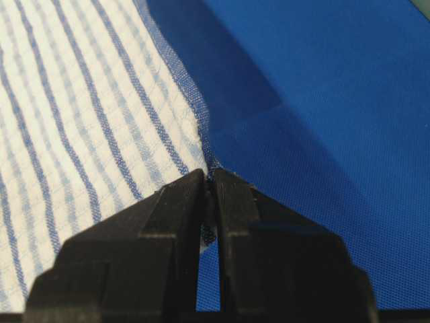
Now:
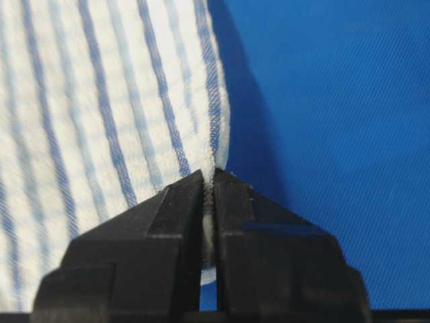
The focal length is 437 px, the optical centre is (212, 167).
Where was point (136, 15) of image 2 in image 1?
out of view
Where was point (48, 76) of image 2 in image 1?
out of view
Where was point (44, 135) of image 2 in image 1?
out of view
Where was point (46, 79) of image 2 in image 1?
out of view
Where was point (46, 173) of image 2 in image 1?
out of view
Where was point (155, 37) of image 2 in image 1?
out of view
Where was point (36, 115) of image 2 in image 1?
out of view
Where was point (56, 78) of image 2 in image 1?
out of view
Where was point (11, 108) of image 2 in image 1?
out of view
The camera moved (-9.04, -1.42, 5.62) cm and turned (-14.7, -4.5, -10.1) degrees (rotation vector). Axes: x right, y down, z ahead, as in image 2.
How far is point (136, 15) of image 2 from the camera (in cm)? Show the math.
Same point in image 1: out of view, so can't triangulate
Depth by eye: about 19.4 cm
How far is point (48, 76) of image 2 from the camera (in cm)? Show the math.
Same point in image 1: out of view, so can't triangulate
Depth by eye: about 19.5 cm
